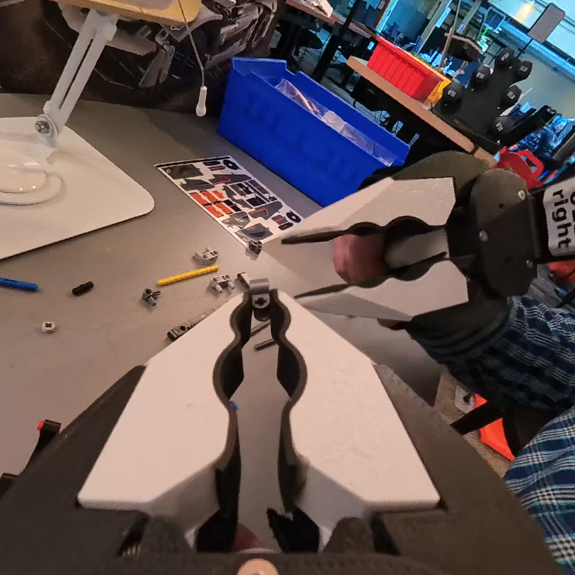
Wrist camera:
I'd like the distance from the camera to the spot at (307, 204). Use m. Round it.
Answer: Roughly 0.59m
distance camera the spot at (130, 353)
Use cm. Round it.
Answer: Roughly 25cm
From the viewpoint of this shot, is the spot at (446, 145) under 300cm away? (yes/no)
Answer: Yes
